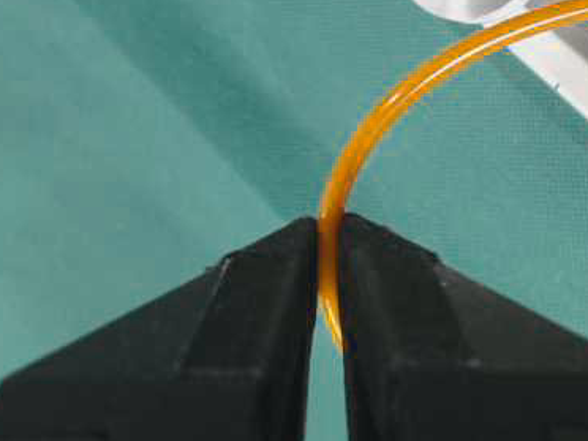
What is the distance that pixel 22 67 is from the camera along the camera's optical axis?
339mm

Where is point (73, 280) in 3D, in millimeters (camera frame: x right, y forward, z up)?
(-73, 344, -20)

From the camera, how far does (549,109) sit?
10.66 inches

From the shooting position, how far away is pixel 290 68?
0.987 ft

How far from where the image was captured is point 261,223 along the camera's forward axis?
31.2cm

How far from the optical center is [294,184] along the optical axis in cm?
30.6

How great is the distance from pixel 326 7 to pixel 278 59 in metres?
0.021

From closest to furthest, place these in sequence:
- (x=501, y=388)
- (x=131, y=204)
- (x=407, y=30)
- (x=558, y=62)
(x=501, y=388) → (x=558, y=62) → (x=407, y=30) → (x=131, y=204)

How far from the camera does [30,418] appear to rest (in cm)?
7.7

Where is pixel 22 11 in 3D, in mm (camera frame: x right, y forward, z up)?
(-88, 336, 68)

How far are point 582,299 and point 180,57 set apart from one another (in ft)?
0.457

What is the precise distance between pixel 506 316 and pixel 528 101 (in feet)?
0.602

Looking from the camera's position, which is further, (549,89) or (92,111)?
(92,111)

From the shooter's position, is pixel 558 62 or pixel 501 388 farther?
pixel 558 62

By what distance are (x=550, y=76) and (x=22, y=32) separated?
0.588 ft

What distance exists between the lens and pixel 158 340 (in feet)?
0.304

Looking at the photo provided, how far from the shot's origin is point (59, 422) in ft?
0.252

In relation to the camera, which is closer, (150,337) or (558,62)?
(150,337)

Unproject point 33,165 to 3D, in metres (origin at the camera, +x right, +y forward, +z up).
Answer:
(-0.086, 0.344, 0.018)

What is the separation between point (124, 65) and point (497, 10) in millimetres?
150

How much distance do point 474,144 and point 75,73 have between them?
5.25 inches

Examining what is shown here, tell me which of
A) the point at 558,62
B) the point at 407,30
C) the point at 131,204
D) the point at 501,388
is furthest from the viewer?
the point at 131,204

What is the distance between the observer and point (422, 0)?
8.40 inches
